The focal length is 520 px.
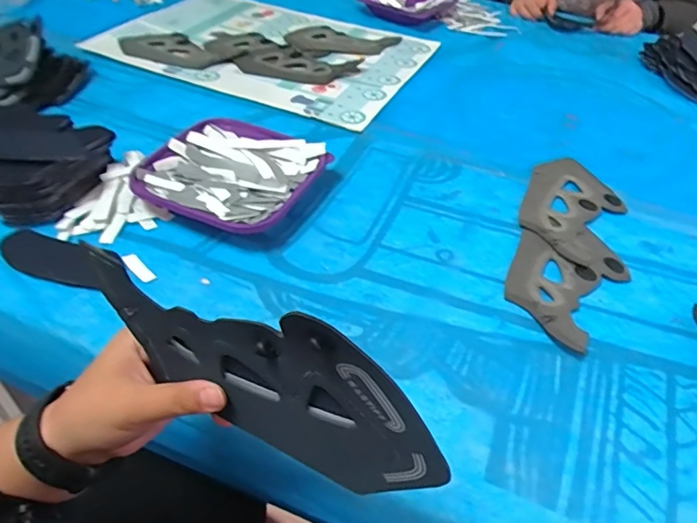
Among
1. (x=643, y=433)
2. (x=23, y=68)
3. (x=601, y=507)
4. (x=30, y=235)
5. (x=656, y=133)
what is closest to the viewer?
(x=601, y=507)

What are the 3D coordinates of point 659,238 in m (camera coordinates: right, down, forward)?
(0.379, -0.028, 0.635)

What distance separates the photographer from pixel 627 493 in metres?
0.40

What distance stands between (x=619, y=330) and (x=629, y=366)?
4.5cm

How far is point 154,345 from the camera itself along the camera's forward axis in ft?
0.99

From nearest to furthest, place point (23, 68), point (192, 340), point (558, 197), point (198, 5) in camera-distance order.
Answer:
point (192, 340), point (558, 197), point (23, 68), point (198, 5)

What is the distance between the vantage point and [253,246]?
57.6 centimetres

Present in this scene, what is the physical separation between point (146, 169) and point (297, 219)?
0.18 metres

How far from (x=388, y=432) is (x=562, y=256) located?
0.41 meters

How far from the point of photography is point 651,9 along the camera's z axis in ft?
4.25

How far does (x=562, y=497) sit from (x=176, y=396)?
0.29m

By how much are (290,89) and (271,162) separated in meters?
0.25

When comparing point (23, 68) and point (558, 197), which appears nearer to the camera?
point (558, 197)

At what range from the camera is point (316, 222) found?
611 mm

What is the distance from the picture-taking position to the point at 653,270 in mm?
588

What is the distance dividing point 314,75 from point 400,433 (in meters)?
0.76

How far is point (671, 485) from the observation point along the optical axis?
405 millimetres

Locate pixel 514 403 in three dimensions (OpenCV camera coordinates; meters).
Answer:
(0.143, 0.123, 0.451)

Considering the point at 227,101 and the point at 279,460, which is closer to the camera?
the point at 279,460

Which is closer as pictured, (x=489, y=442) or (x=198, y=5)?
(x=489, y=442)

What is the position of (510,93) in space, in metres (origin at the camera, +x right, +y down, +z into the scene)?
(0.281, -0.291, 0.907)

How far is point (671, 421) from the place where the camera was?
0.45 meters

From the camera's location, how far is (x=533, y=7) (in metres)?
1.23
